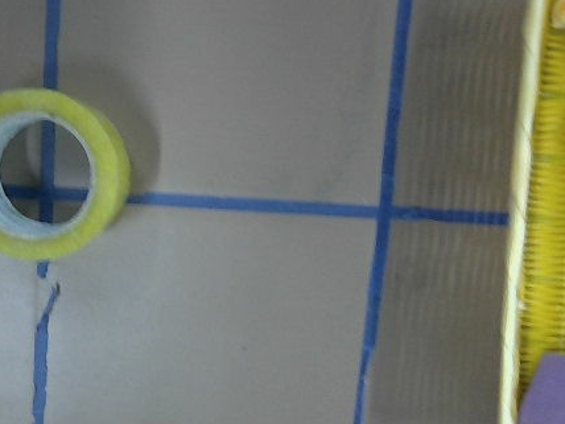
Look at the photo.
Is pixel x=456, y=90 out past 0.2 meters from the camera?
Yep.
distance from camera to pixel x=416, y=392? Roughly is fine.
About 0.47 meters from the camera.
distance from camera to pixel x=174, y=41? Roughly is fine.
About 0.42 meters.
